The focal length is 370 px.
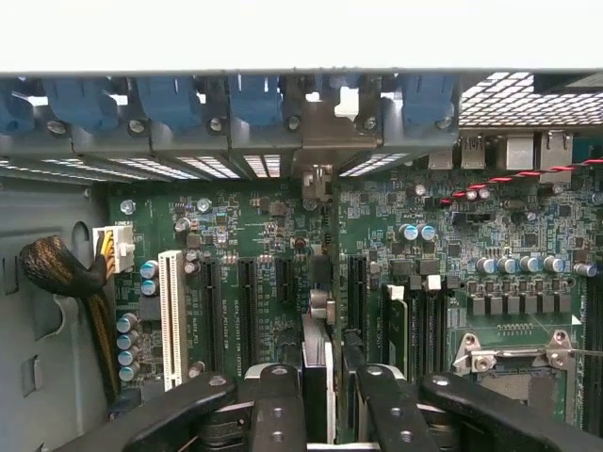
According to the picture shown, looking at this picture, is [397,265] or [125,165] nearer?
[125,165]

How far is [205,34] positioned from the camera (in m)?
0.055

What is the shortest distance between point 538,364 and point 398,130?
0.198 metres

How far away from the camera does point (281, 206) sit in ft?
0.677

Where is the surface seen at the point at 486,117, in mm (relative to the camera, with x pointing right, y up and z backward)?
(81, 49, -160)

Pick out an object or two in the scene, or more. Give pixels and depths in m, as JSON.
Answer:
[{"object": "motherboard", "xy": [265, 254], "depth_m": 0.209}]

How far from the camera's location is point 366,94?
9.8 centimetres

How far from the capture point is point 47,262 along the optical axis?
137 mm

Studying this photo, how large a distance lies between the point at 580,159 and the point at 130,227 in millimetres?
259

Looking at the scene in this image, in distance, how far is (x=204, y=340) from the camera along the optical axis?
20.8 centimetres

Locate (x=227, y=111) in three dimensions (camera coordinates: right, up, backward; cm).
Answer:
(-1.9, 3.1, -9.6)

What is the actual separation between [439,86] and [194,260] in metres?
0.153

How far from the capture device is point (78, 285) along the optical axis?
14.4 centimetres

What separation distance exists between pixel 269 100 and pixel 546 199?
19.9 centimetres

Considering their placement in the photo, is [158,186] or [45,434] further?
[158,186]

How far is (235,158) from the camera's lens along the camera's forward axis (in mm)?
117

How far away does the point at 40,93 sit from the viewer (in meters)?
0.091

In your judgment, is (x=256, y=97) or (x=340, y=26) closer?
(x=340, y=26)
